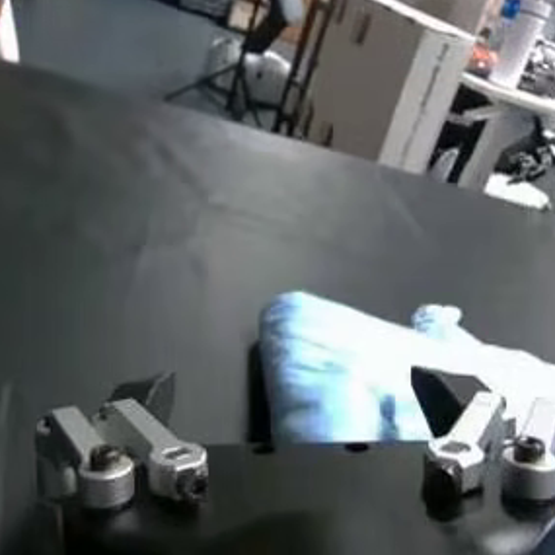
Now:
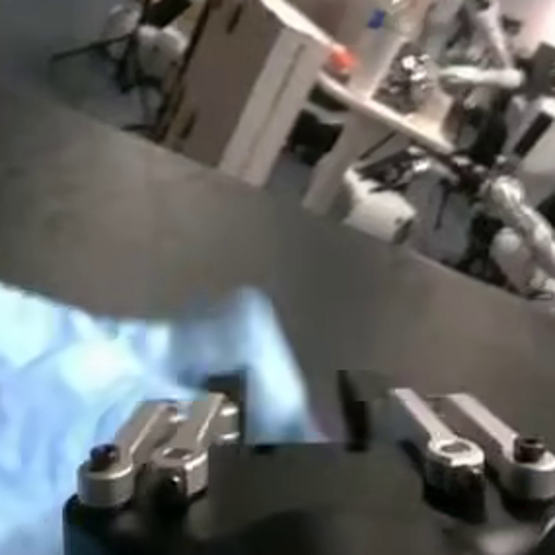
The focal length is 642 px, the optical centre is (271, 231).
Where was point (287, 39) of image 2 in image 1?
[430, 41]
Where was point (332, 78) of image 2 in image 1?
[471, 74]
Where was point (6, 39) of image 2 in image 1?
[124, 87]
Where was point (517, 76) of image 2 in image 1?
out of view
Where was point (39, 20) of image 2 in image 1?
[148, 64]
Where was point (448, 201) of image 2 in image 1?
out of view
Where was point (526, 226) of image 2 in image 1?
out of view
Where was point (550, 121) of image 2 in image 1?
out of view
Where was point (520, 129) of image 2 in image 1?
out of view
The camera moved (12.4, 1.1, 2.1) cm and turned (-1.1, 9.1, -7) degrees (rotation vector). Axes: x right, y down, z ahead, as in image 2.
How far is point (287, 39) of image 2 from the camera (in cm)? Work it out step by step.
Match in image 1: (430, 41)
Lens distortion: small
Corrected for the turn = (430, 41) rotated by (1.1, -9.1, 7) degrees = (348, 47)
Disparity in x = 348 - 287 = 61 px
Pixels from centre = 348 - 271 = 77 px
Depth = (focal length * move right - pixels from centre * move ahead) / disparity = (642 * 12.4 - 77 * 2.1) / 61 = (7960.8 - 161.7) / 61 = 7799.1 / 61 = 127.9 cm
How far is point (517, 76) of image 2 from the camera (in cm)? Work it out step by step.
Match in image 1: out of view, so can't triangulate
Depth by eye ~ 269.0 cm
